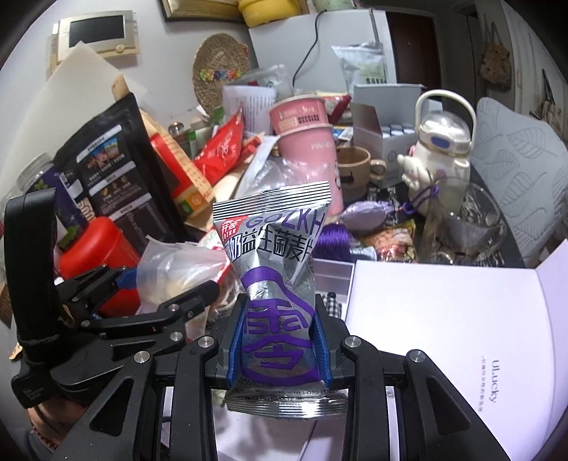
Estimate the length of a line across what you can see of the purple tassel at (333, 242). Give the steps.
Actual size ≈ 3.8 cm
Endpoints: (331, 259), (336, 223)
Size in the image = sqrt((336 - 331)^2 + (259 - 223)^2) = 36 px
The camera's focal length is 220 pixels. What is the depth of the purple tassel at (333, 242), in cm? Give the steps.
Depth = focal length * actual size / size in the image = 220 * 3.8 / 36 = 23.2 cm
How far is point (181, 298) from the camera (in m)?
0.132
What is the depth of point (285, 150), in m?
0.256
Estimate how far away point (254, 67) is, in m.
0.654
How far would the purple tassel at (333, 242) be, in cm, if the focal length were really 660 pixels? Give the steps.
Depth = focal length * actual size / size in the image = 660 * 3.8 / 36 = 69.7 cm
